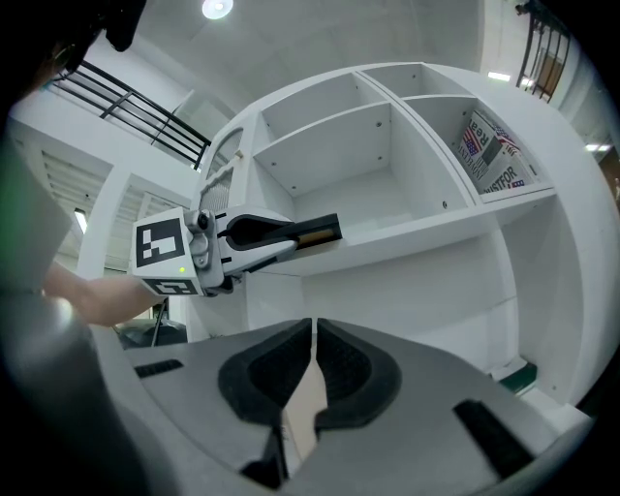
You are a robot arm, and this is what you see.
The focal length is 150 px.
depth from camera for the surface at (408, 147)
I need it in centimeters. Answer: About 26.9cm
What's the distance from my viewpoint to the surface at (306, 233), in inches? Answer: About 7.5in
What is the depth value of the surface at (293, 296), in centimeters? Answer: About 39.7cm
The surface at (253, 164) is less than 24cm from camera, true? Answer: No
